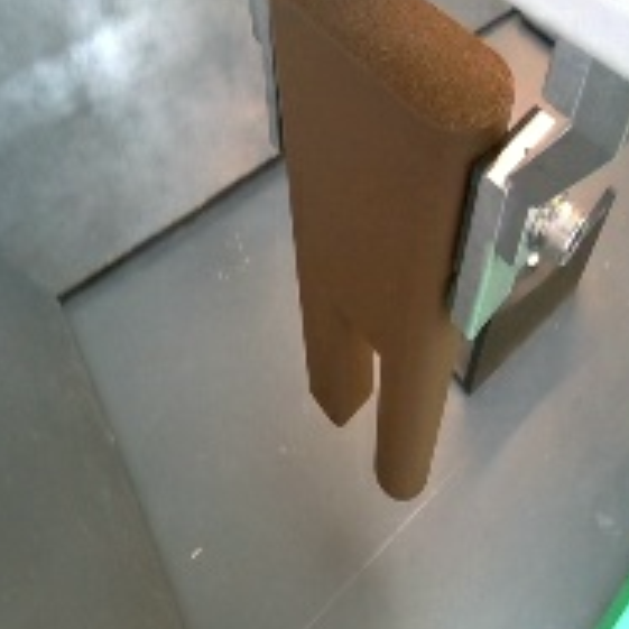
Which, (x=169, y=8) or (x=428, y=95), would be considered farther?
(x=169, y=8)

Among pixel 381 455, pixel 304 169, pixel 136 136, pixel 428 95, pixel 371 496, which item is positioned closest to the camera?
pixel 428 95

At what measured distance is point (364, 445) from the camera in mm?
346

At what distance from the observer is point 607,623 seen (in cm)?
26.3

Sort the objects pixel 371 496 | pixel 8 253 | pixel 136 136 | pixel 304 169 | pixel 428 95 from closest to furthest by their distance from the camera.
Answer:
1. pixel 428 95
2. pixel 304 169
3. pixel 371 496
4. pixel 8 253
5. pixel 136 136

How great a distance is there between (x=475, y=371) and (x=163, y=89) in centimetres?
29.0

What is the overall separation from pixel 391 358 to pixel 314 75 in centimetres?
7.1

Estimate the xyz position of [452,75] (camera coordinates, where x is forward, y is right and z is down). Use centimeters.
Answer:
(11.2, 3.0, -3.9)

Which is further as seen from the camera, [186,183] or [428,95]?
[186,183]

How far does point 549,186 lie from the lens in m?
0.10

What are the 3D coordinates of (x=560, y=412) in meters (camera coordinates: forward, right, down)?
(0.350, 0.168, 0.050)

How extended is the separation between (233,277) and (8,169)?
0.552 feet

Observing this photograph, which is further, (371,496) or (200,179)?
(200,179)

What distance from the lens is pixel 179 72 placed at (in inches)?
16.80

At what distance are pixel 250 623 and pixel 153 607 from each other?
5.4 cm

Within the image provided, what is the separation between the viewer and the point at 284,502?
1.090 feet

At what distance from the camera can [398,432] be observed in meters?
0.20

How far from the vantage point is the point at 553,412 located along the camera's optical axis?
35.0 centimetres

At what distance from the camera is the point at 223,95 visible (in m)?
0.44

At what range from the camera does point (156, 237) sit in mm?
430

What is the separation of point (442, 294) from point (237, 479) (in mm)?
232

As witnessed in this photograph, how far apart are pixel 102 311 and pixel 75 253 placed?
3.8cm

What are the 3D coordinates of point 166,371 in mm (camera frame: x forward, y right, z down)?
(379, -104, 30)
